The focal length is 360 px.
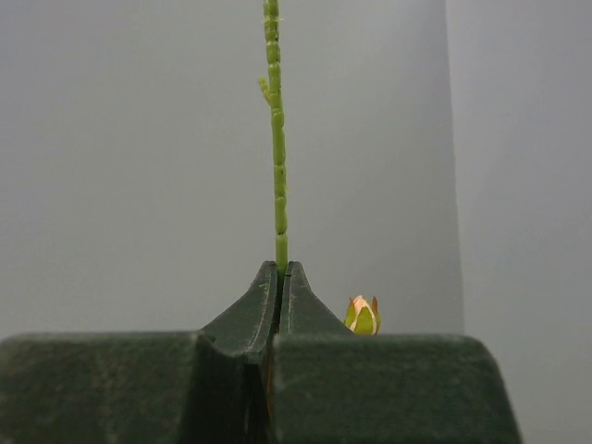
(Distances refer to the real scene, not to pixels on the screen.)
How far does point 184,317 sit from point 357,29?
501 millimetres

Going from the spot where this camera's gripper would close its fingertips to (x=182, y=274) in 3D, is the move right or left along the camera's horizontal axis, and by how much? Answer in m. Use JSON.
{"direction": "left", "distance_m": 0.162}

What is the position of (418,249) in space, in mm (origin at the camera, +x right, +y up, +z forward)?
(196, -41, 591)

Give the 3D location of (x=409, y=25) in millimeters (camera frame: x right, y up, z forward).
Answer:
(172, 308, 558)

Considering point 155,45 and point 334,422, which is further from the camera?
point 155,45

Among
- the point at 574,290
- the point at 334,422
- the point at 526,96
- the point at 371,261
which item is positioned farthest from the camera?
the point at 371,261

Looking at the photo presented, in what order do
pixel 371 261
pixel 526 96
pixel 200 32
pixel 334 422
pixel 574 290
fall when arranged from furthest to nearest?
pixel 371 261 → pixel 200 32 → pixel 526 96 → pixel 574 290 → pixel 334 422

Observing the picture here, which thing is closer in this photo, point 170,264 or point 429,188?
point 170,264

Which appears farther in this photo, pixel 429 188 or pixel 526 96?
pixel 429 188

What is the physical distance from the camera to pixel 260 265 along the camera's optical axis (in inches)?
21.51

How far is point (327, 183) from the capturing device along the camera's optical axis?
554 millimetres

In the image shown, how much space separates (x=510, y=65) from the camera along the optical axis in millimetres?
473

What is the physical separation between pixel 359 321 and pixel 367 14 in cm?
48.5

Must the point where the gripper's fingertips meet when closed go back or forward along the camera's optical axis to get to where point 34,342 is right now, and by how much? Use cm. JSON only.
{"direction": "back", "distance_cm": 11.5}

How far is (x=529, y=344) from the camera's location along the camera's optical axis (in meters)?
0.485

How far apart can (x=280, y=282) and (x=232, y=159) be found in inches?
16.81

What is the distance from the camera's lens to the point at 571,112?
403mm

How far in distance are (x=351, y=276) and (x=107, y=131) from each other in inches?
16.03

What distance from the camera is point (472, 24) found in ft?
1.727

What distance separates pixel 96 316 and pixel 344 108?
46.9 centimetres

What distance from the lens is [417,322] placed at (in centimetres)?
60.5

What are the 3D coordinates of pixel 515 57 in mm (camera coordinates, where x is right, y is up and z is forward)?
(281, 215, 465)

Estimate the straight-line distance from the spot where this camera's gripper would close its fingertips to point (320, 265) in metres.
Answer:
0.417

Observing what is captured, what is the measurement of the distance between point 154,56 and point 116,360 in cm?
54.1

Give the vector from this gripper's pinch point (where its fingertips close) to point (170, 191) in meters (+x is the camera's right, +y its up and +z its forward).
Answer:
(-0.174, 0.065, 0.361)

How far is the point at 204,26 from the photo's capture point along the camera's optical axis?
0.495 meters

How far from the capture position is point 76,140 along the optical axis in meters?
0.478
